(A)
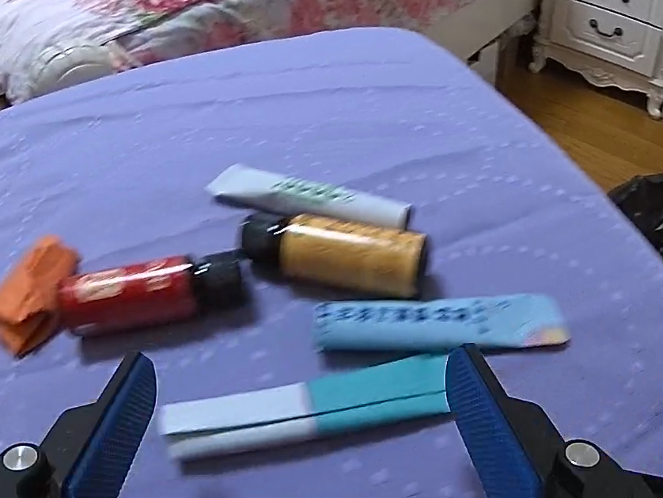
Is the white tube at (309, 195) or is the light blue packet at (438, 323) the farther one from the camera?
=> the white tube
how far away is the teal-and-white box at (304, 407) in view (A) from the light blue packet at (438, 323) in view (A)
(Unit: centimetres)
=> 5.2 centimeters
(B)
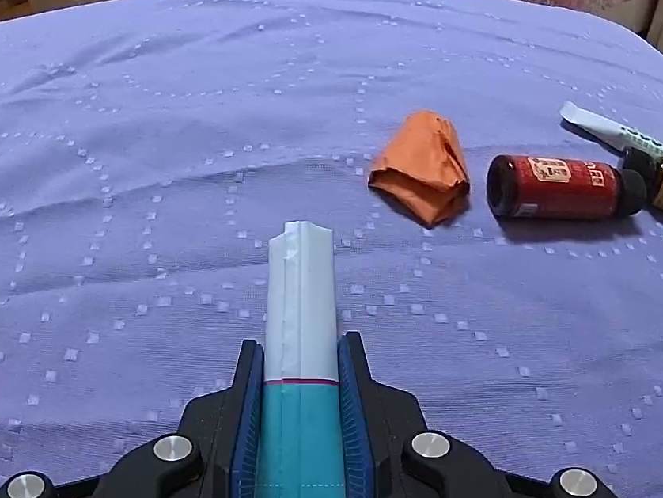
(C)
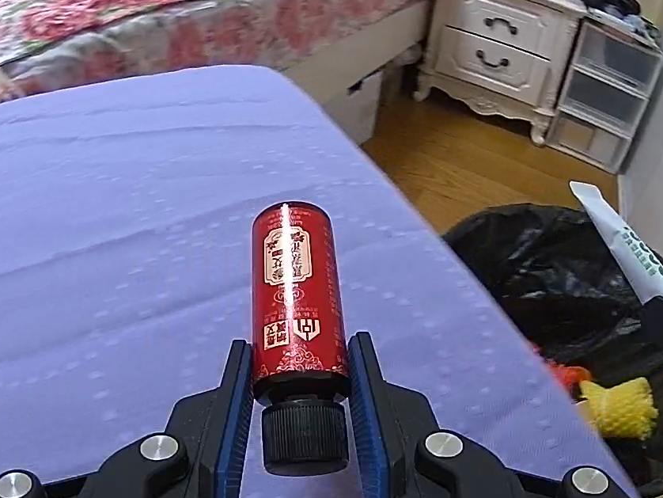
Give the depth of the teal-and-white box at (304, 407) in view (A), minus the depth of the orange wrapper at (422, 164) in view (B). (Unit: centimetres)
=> -3.9 centimeters
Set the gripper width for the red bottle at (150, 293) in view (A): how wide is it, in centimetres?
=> 2.3 centimeters
